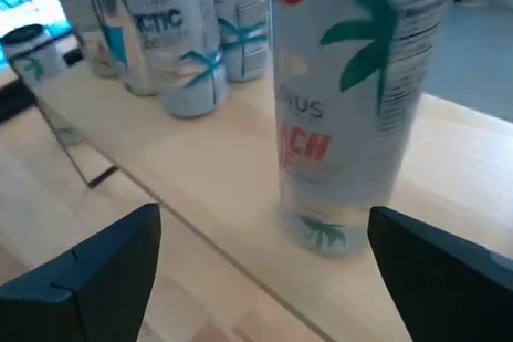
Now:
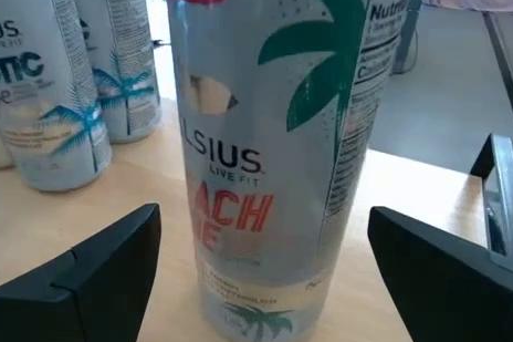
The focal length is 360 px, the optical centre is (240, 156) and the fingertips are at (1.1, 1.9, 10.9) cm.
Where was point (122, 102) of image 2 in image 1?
[239, 47]
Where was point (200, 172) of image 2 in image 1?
[283, 113]
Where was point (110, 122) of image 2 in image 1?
[228, 64]
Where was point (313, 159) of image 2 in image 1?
[361, 113]
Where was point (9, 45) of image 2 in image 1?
[160, 4]
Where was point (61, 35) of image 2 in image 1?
out of view
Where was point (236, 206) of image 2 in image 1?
[304, 140]
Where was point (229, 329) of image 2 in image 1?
[297, 231]
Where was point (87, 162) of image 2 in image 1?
[209, 95]
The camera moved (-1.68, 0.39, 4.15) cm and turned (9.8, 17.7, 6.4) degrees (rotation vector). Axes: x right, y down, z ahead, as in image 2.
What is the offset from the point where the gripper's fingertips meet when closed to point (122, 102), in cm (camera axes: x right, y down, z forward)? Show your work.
Match in image 1: (239, 47)
Lens distortion: small
Corrected for the turn = (239, 47) rotated by (-9.8, -17.7, -6.4) degrees = (117, 115)
Shift in y = 115 − 102 = 13 px
Pixels from centre = 115 − 156 = -41 px
Depth = (focal length × move down − pixels from centre × move ahead) ÷ shift = (360 × 0.39 − (-41) × 4.15) ÷ 13 = (140.4 − (-170.15)) ÷ 13 = 310.55 ÷ 13 = 23.9 cm
Right of the camera = (x − centre x) × depth ÷ focal length = (122 − 240) × 23.9 ÷ 360 = -7.8 cm
Down from the camera = (y − centre y) × depth ÷ focal length = (102 − 156) × 23.9 ÷ 360 = -3.6 cm
From the fingertips = (right, down, depth) − fingertips = (-7.8, -3.6, 23.9) − (1.1, 1.9, 10.9) = (-8.9, -5.5, 13.0) cm
Between the fingers? no
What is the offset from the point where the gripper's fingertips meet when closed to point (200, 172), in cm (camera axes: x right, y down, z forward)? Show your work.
Match in image 1: (283, 113)
Lens distortion: small
Corrected for the turn = (283, 113) rotated by (-9.8, -17.7, -6.4) degrees = (169, 177)
Shift in x = 169 − 200 = -31 px
Pixels from centre = 169 − 240 = -71 px
Depth = (focal length × move right − pixels from centre × move ahead) ÷ shift = (360 × (-1.68) − (-71) × 4.15) ÷ (-31) = (-604.8 − (-294.65)) ÷ (-31) = -310.15 ÷ (-31) = 10.0 cm
Right of the camera = (x − centre x) × depth ÷ focal length = (200 − 240) × 10.0 ÷ 360 = -1.1 cm
Down from the camera = (y − centre y) × depth ÷ focal length = (172 − 156) × 10.0 ÷ 360 = 0.4 cm
From the fingertips = (right, down, depth) − fingertips = (-1.1, 0.4, 10.0) − (1.1, 1.9, 10.9) = (-2.2, -1.5, -0.9) cm
Between the fingers? maybe
